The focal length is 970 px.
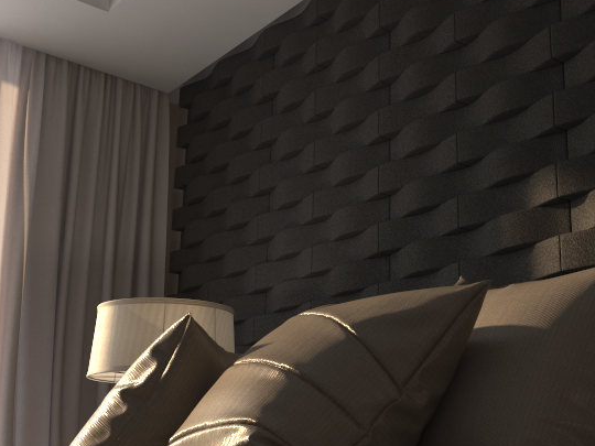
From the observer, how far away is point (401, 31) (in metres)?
3.26

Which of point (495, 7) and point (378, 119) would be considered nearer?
point (495, 7)

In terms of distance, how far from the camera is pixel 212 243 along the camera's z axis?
4187 mm

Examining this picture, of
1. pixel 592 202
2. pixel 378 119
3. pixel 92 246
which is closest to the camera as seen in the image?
pixel 592 202

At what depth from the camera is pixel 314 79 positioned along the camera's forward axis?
12.2 feet

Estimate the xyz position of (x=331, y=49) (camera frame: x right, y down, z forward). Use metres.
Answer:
(0.13, -0.65, 3.63)

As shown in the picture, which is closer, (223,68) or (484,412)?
(484,412)

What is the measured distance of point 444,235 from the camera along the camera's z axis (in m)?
2.90

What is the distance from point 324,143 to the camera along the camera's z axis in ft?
11.6

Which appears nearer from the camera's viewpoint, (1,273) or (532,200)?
(532,200)

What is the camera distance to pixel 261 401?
159 centimetres

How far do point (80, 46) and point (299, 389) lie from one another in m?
3.10

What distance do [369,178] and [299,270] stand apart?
1.70 ft

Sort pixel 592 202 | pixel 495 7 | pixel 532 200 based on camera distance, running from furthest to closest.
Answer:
1. pixel 495 7
2. pixel 532 200
3. pixel 592 202

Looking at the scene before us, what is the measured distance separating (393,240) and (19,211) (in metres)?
1.80

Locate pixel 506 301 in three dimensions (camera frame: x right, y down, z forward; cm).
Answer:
(38, 14, 172)

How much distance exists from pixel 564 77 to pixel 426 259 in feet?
2.29

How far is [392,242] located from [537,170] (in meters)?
0.65

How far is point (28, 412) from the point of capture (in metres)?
4.07

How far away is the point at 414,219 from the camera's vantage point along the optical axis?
305cm

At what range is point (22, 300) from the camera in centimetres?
410

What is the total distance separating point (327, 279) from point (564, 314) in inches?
73.4

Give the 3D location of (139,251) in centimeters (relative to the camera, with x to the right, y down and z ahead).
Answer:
(-70, 13, 457)
